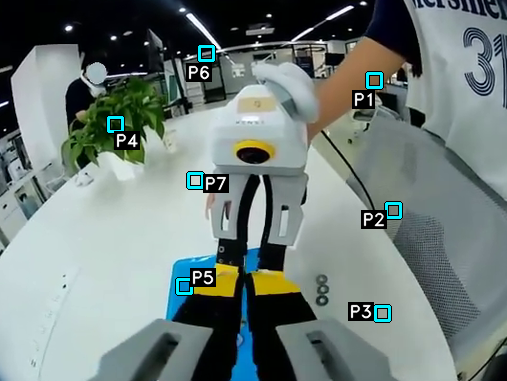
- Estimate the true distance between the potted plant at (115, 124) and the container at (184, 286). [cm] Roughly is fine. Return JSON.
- {"value_cm": 48}
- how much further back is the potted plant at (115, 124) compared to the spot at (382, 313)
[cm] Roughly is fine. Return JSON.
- {"value_cm": 27}
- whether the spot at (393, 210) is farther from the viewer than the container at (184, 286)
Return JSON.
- {"value": true}
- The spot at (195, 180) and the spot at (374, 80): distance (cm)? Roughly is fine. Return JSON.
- {"value_cm": 47}
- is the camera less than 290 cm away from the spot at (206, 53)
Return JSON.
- {"value": false}
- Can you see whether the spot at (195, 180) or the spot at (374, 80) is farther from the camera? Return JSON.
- {"value": "spot at (195, 180)"}
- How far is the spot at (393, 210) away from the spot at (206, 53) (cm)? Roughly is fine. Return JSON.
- {"value_cm": 641}
